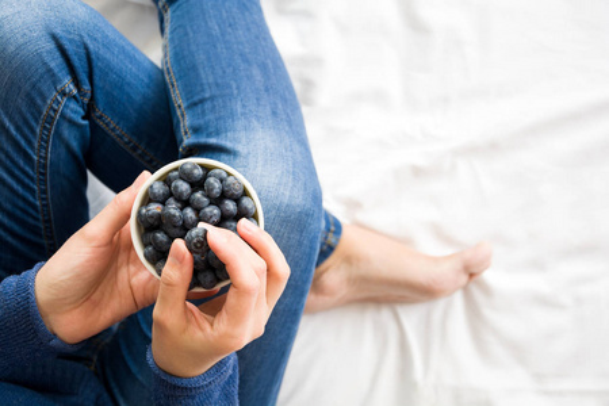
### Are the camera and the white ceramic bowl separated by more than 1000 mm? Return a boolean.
false

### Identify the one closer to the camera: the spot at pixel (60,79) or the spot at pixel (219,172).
the spot at pixel (219,172)

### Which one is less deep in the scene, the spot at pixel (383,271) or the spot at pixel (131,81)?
the spot at pixel (131,81)

